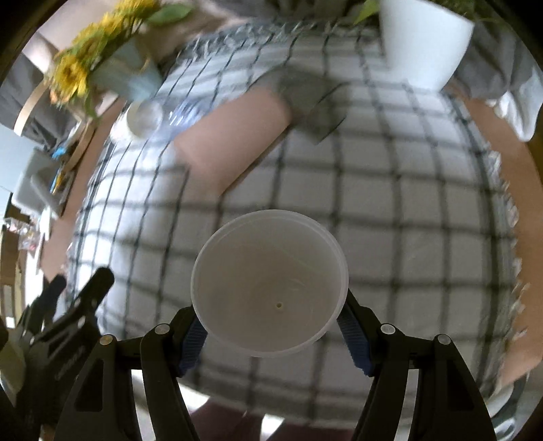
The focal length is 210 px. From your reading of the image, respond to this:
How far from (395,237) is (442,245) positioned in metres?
0.053

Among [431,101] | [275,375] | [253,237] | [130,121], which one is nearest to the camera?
[253,237]

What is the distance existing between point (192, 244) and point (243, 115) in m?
0.137

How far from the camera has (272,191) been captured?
0.658 feet

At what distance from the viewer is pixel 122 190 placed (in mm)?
261

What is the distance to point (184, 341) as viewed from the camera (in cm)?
6.9

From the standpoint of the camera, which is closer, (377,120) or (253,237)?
(253,237)

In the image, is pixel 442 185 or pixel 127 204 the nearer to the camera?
pixel 442 185

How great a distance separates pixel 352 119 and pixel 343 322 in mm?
214

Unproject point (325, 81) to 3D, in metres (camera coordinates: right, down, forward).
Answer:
(0.050, -0.146, 0.159)

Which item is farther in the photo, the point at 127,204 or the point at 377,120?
the point at 127,204

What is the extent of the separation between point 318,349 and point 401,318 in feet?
0.250

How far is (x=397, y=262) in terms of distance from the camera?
157 mm

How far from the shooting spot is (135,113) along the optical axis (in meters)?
0.226

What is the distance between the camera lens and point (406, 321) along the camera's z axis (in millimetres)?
141

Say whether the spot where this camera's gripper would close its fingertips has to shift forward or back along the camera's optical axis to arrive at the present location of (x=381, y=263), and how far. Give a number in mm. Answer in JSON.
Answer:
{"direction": "forward", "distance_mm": 31}

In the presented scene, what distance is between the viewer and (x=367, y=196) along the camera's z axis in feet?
0.584

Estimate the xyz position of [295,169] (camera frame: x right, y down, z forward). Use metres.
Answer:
(0.021, -0.063, 0.202)

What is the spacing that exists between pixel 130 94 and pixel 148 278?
0.404 meters

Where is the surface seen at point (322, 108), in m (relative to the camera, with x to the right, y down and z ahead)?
(0.058, -0.150, 0.214)

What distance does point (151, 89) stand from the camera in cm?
32.6

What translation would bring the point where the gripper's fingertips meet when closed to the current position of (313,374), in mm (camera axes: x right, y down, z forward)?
(32, 86, 19)

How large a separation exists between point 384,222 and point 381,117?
0.133 meters

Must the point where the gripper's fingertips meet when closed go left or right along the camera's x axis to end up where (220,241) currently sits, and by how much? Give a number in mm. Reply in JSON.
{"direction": "left", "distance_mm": 26}

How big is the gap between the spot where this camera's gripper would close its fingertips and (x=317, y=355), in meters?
0.079

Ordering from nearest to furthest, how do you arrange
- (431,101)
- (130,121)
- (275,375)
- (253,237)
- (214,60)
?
(253,237)
(275,375)
(431,101)
(130,121)
(214,60)

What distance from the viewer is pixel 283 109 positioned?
0.582ft
